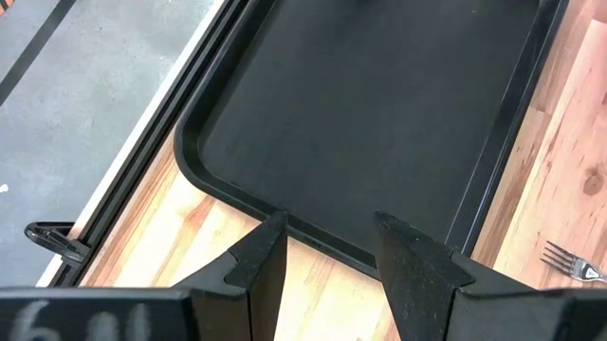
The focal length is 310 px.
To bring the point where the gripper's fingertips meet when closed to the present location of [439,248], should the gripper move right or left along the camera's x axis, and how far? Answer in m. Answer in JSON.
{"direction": "right", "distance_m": 0.023}

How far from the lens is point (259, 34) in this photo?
0.402 meters

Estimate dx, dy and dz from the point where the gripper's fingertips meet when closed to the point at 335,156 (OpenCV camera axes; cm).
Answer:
(2.5, -3.9, 25.6)

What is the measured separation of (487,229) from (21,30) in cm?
201.9

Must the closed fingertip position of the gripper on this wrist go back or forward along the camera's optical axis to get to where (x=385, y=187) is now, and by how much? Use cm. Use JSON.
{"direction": "forward", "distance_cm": 24.5}

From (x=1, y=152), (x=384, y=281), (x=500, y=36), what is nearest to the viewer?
(x=384, y=281)

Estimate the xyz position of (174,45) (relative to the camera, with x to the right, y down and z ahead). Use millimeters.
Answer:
(-585, -567, 1355)

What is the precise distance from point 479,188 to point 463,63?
0.518 ft

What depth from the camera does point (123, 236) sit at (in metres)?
0.360

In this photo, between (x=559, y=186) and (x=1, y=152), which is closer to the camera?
(x=559, y=186)

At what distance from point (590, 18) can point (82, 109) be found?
1.639 meters

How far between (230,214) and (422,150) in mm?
238

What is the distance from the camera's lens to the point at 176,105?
37.6 centimetres

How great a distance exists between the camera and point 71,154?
1.294m

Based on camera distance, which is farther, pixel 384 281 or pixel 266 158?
pixel 266 158

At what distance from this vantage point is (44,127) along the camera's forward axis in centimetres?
132.6

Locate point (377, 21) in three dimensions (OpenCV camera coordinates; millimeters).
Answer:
(93, -198, 398)

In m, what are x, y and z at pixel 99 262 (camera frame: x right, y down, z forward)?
(-0.241, 0.105, 0.355)

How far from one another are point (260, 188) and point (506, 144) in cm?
28.3

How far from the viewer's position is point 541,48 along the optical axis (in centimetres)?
36.2

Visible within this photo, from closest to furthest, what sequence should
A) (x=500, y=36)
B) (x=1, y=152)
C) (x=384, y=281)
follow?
(x=384, y=281) → (x=500, y=36) → (x=1, y=152)

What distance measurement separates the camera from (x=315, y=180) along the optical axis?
0.361 metres

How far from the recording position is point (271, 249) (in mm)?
76

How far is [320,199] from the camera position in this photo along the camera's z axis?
356 millimetres

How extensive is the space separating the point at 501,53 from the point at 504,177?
0.158 m

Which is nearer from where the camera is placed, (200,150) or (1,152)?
(200,150)

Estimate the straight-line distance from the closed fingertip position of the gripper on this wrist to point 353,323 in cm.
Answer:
26.7
